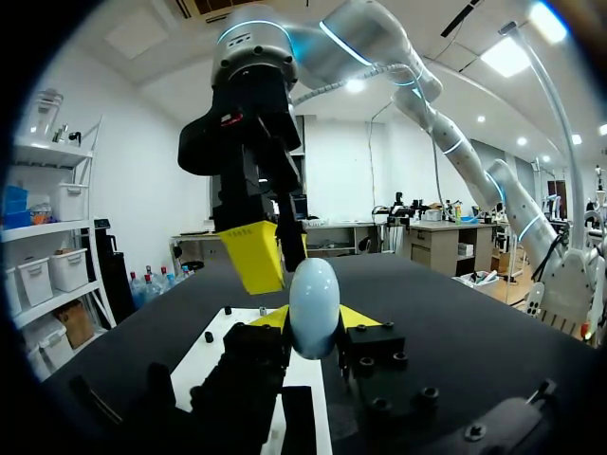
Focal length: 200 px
Prompt: Estimate how far from the lens the point at (342,187) is. Measure in metres.
Response: About 2.91 m.

Prompt: Depth reading at the point at (442,305), in metres?
Response: About 0.27 m.

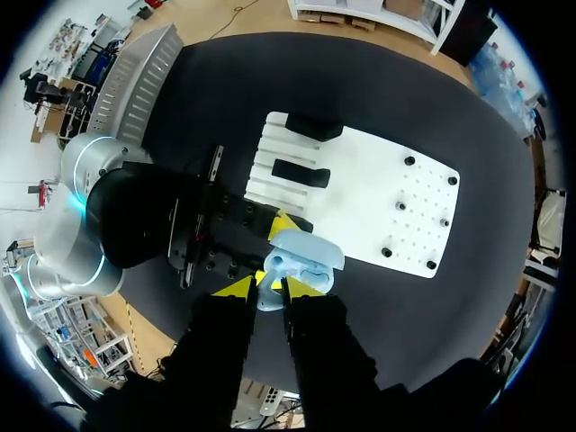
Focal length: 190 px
Prompt: Estimate how far from the lens the earbud @ (266,302) is. Measure in metres.
Response: About 0.10 m.

Prompt: Depth reading at the point at (388,175), in metres?
Response: About 0.21 m.

